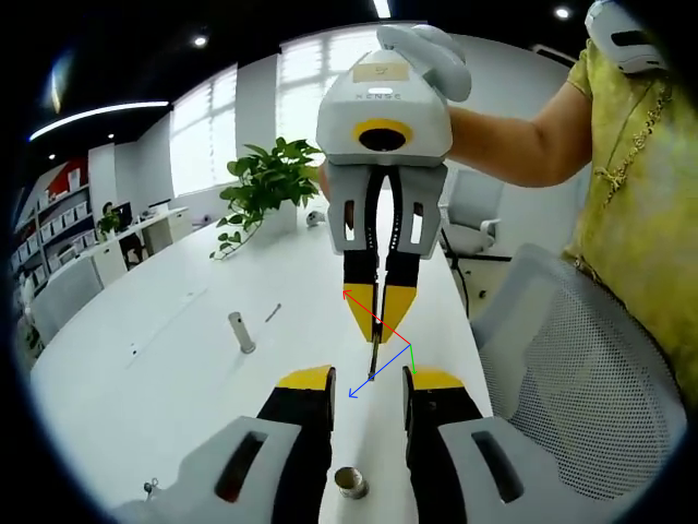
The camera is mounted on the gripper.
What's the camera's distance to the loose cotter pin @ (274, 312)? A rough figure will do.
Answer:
15 inches
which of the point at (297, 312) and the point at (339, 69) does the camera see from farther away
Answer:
The point at (339, 69)
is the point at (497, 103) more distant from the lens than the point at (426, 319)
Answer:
Yes
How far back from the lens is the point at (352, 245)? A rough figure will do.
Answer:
6 inches
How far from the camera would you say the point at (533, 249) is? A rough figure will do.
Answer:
10 inches
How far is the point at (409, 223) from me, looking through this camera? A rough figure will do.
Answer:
6 inches
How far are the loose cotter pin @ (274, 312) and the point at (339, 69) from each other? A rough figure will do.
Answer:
101 inches
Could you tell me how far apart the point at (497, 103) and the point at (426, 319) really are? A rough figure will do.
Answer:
94 inches
